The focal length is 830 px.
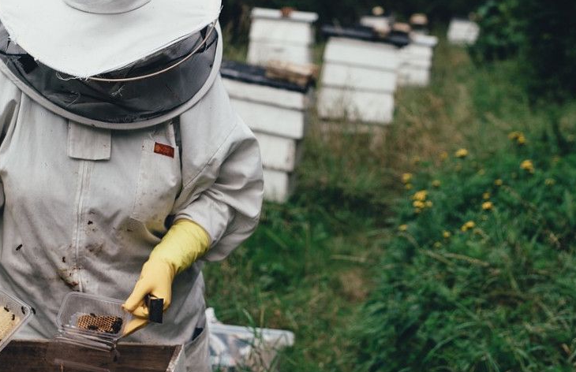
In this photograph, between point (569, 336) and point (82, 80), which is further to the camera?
point (569, 336)

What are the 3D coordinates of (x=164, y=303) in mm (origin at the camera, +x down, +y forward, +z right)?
(288, 2053, -305)

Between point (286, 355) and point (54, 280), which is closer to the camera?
point (54, 280)

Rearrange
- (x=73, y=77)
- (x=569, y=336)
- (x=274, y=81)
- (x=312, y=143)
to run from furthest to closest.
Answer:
(x=312, y=143)
(x=274, y=81)
(x=569, y=336)
(x=73, y=77)

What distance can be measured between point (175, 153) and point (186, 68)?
8.8 inches

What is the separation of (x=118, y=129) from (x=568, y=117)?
5.80m

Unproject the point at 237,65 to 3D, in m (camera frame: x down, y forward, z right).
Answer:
(-0.85, 5.83, -0.35)

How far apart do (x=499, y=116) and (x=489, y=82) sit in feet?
6.44

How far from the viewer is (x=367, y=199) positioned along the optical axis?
5.88 m

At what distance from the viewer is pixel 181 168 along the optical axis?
2209 mm

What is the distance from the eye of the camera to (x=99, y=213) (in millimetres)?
2138

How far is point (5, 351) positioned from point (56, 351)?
0.13 m

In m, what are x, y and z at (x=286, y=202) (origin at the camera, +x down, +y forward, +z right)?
(0.11, 5.63, -0.01)

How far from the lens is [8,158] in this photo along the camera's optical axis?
209 centimetres

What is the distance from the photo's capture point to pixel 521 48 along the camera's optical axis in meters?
9.66

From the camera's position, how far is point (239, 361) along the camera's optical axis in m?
3.26

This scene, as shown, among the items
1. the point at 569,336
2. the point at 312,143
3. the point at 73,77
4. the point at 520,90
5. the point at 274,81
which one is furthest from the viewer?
the point at 520,90

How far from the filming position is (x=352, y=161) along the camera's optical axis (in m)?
6.34

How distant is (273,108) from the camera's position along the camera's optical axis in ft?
18.0

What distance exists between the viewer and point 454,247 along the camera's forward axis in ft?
13.6

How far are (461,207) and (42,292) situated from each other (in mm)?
3048

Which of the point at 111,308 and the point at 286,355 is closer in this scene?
the point at 111,308

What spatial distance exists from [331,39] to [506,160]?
89.6 inches
